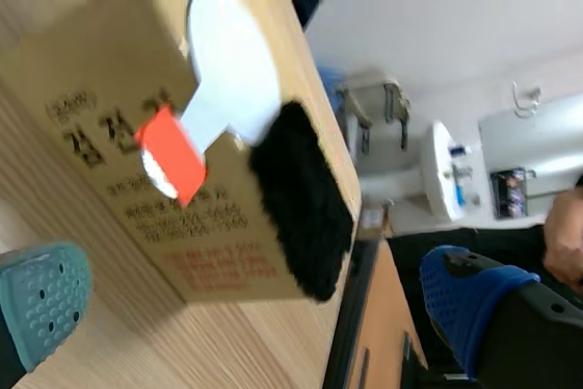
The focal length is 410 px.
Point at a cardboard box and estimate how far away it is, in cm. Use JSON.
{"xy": [90, 77], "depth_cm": 17.2}
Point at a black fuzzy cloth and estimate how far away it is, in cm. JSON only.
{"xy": [302, 202], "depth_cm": 20.7}
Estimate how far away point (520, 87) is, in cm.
219.3
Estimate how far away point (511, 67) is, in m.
2.10
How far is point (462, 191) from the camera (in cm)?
238.7
